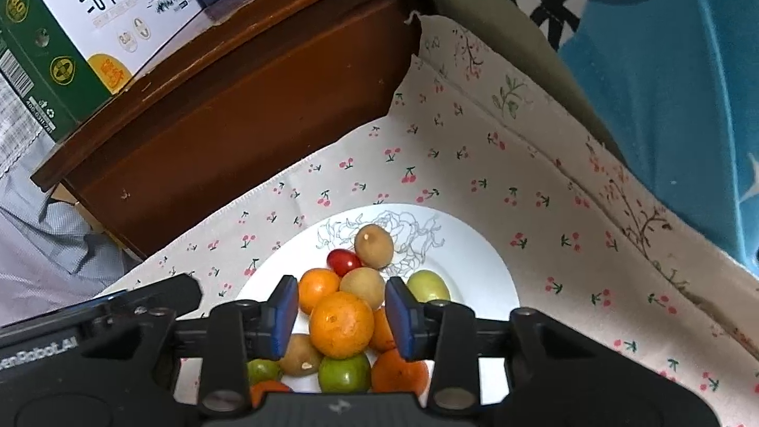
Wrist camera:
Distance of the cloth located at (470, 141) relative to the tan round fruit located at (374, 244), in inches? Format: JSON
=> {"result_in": 4.4}
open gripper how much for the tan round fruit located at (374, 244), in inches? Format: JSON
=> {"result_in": 1.0}
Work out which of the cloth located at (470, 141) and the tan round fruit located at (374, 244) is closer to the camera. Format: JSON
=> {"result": "tan round fruit"}
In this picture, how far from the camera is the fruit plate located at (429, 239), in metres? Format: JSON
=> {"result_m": 0.250}
